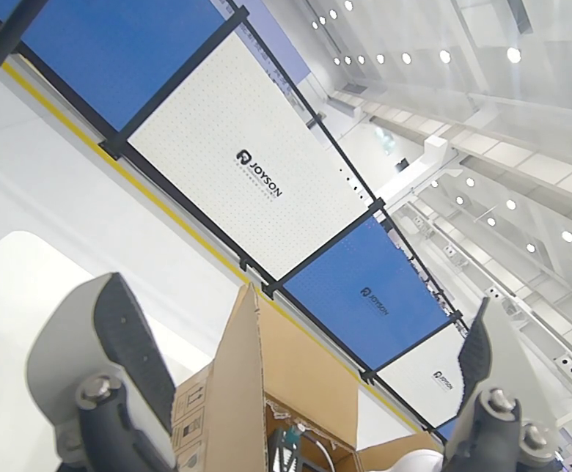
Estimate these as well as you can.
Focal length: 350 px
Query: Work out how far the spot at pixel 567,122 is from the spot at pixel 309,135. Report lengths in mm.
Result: 5230 millimeters
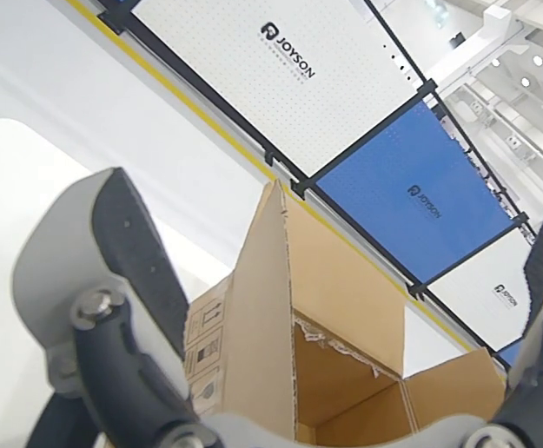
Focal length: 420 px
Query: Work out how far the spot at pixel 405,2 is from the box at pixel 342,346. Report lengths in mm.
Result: 9469 millimeters
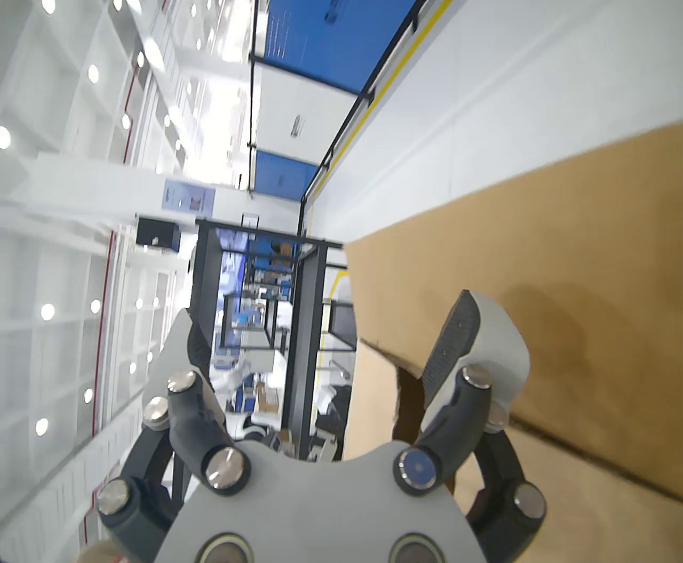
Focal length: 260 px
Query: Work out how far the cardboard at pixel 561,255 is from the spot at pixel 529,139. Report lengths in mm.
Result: 1220 millimeters
